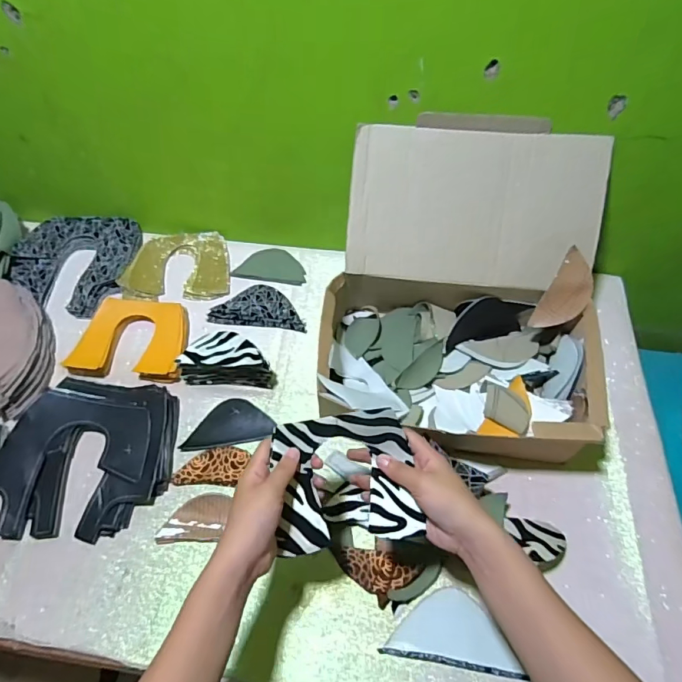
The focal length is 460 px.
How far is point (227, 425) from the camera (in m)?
0.615
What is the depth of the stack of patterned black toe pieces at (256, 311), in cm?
71.6
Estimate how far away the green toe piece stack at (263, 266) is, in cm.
76.4
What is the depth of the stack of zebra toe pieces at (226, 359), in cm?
63.2
